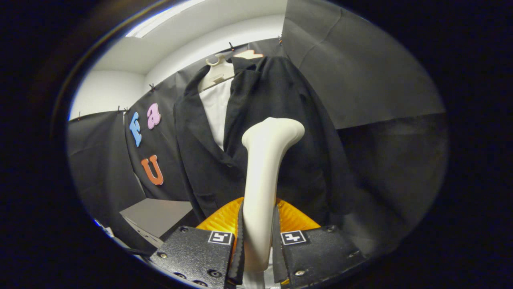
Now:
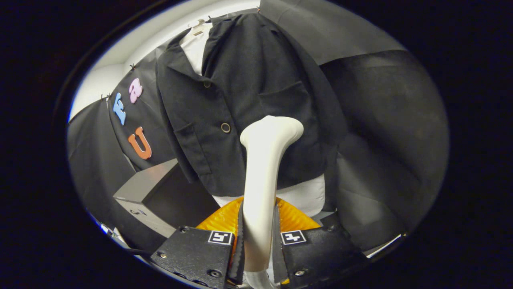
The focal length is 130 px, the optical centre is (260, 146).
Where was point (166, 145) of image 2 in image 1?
[179, 180]
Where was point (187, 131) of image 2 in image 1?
[207, 201]
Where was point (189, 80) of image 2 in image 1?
[210, 153]
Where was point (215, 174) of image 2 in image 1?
hidden
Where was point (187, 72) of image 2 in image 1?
[207, 145]
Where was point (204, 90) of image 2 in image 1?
[226, 170]
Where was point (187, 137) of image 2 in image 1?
[207, 205]
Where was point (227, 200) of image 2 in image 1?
hidden
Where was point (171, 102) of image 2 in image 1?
[190, 167]
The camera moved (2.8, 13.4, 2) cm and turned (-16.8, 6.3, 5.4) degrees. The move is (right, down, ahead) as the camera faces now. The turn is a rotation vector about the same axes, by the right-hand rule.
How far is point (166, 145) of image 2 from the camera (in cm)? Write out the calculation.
In image 1: (179, 180)
Lens distortion: too large to triangulate
Depth by eye ≈ 79.9 cm
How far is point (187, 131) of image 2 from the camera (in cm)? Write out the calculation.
In image 1: (207, 201)
Lens distortion: too large to triangulate
Depth by eye ≈ 29.5 cm
